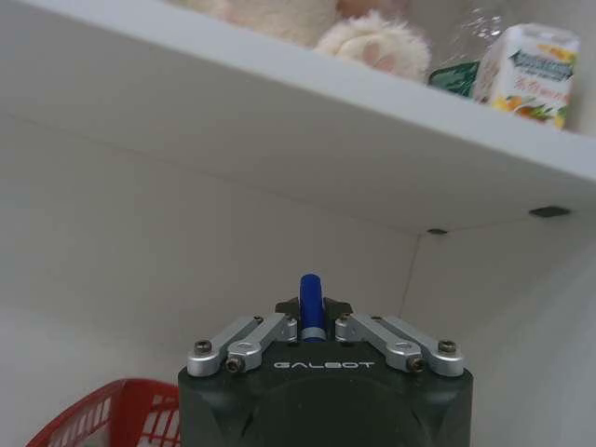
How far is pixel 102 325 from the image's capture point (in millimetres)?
363

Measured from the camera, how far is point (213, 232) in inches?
15.04

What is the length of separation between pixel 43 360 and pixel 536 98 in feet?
1.50

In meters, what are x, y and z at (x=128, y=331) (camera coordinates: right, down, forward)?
(-0.166, 0.106, 0.365)

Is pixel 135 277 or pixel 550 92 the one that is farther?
pixel 135 277

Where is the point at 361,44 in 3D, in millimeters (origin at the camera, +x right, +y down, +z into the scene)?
(36, -96, 191)

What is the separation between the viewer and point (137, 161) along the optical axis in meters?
0.37

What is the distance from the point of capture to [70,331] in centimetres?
36.0

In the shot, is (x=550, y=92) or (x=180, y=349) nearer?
(x=550, y=92)

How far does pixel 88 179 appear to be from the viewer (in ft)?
1.21

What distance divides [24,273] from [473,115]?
0.41 meters

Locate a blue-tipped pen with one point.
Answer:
(311, 304)

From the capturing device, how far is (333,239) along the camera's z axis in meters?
0.39

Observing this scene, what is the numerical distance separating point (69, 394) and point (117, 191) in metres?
0.20

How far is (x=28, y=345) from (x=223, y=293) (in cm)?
19.4

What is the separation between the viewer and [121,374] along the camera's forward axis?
14.17 inches

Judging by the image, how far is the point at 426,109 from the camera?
15.3cm

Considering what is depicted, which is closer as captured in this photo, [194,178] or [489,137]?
[489,137]
